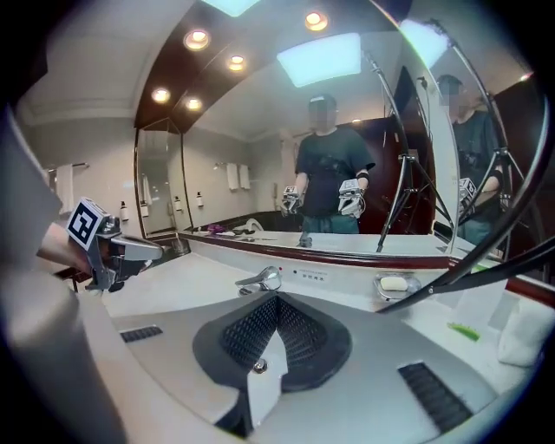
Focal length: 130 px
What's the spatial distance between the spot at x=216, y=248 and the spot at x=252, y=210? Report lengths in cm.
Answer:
about 152.9 cm
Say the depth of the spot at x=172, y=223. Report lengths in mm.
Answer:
about 1160 mm
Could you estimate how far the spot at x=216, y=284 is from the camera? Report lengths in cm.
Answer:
about 45.1 cm
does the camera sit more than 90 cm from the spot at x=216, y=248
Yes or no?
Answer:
no
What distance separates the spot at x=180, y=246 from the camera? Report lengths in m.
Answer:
about 0.793 m
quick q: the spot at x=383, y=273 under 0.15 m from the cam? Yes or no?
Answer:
no
